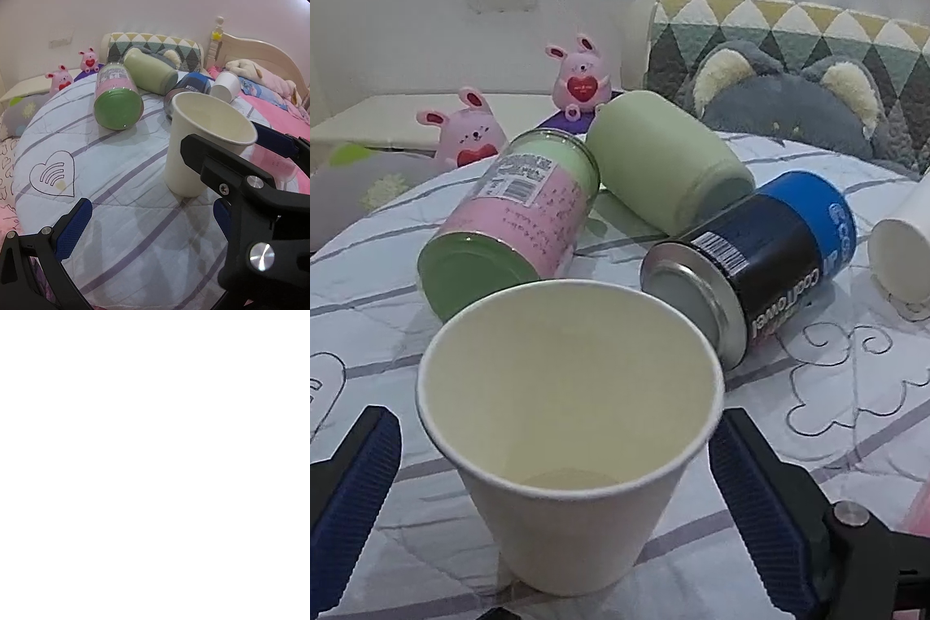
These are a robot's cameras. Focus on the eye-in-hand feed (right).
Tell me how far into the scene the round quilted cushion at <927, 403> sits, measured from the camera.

About 21.0 centimeters.

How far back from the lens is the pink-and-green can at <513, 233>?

About 21.8 centimeters.

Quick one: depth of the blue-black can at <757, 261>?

About 20.9 centimeters.

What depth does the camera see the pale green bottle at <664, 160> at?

About 29.3 centimeters.

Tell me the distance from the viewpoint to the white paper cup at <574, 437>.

About 16.4 centimeters.

